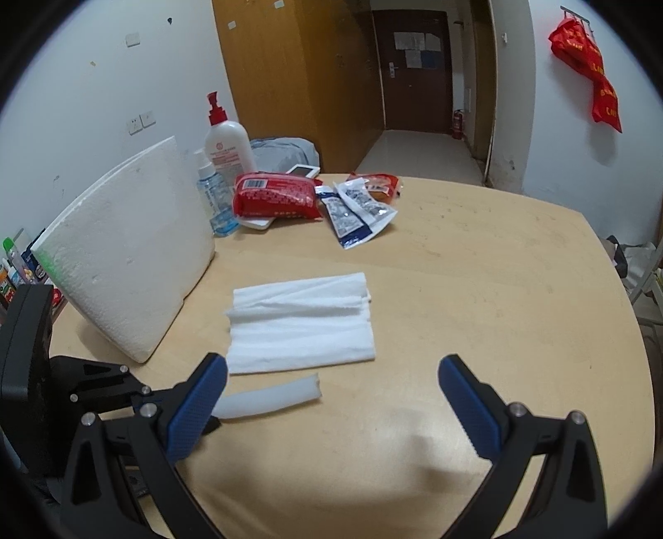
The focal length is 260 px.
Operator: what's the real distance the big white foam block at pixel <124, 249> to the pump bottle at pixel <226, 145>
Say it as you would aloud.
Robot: Twenty-three centimetres
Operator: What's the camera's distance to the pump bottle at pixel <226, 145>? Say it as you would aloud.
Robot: Thirty-one centimetres
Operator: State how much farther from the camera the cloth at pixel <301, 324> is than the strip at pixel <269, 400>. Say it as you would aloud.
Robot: Four centimetres
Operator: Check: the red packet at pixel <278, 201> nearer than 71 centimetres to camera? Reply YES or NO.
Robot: YES
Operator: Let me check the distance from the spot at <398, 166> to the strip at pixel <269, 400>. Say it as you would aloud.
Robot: Two hundred forty-nine centimetres
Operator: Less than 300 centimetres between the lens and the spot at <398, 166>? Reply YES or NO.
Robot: YES
